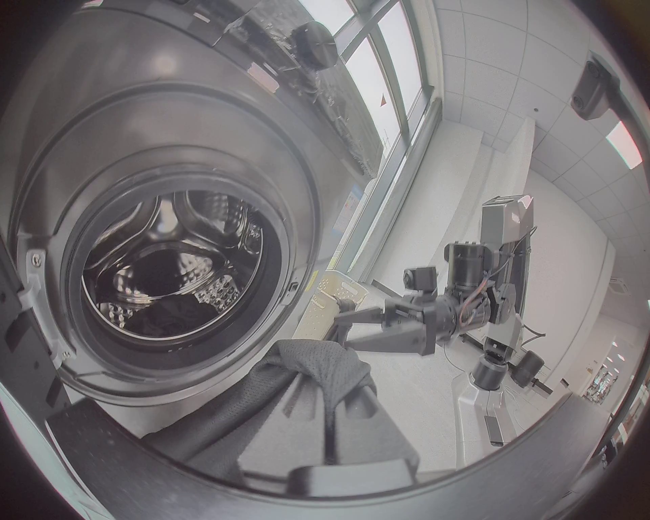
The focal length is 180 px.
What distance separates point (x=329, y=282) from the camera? approximately 42.4 inches
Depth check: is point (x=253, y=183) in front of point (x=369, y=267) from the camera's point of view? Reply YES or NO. YES
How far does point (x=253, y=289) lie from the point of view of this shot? approximately 14.0 inches
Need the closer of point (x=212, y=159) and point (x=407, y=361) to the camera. point (x=212, y=159)
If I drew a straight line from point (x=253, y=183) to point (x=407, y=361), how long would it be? approximately 53.4 inches
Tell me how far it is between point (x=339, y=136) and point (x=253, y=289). approximately 12.9 inches
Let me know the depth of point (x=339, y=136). approximately 9.0 inches
